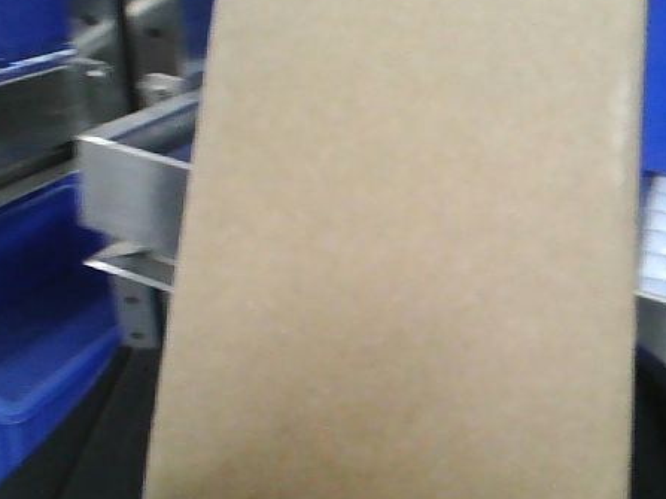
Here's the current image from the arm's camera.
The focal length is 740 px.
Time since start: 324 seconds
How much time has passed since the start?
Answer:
324 seconds have passed since the start.
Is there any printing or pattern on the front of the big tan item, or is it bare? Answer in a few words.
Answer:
Bare, plain tan surface
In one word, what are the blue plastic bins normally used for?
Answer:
Storage
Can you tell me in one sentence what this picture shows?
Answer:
A plain brown cardboard box fills much of the view, with blue plastic bins and grey metal framework blurred behind it.
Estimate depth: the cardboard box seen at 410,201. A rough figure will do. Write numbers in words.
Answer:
Eight centimetres.
